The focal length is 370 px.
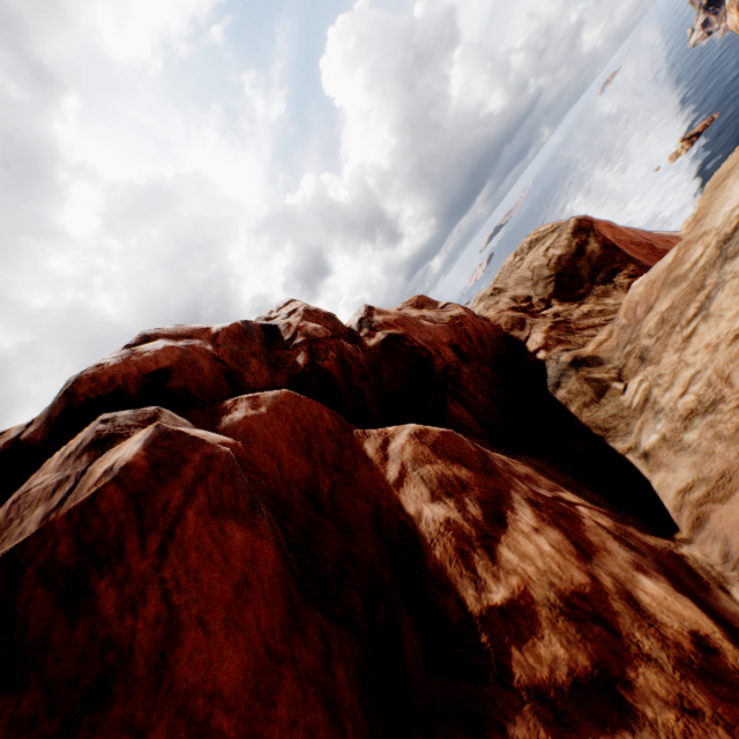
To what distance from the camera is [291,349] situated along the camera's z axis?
10625 mm

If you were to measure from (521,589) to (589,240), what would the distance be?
17.0 metres

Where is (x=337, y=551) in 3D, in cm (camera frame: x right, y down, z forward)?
(-47, 270, 549)

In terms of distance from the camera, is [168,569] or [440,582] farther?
[440,582]

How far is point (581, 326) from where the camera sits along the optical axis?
14.0 meters

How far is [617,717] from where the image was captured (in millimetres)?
3297

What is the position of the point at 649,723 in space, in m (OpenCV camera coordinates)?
(2.46, 3.11, 3.24)

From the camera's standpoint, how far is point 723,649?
383 centimetres

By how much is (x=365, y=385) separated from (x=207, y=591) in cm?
811

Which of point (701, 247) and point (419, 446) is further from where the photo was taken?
point (701, 247)

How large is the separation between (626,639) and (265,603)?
379cm

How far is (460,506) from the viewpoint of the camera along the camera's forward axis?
5633 mm

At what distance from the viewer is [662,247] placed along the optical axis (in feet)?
55.1

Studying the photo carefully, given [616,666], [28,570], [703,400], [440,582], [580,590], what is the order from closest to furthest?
1. [28,570]
2. [616,666]
3. [580,590]
4. [440,582]
5. [703,400]

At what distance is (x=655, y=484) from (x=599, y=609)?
15.2 ft

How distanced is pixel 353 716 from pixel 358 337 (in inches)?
399

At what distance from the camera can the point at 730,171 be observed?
799 centimetres

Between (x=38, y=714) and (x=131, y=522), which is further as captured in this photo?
(x=131, y=522)

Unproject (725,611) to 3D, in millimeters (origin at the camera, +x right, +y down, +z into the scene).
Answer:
(4662, 3166, 4836)

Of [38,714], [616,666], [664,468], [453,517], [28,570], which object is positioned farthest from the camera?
[664,468]

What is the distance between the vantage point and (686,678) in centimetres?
356

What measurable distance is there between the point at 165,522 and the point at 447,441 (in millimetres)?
5006

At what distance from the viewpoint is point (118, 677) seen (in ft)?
8.87
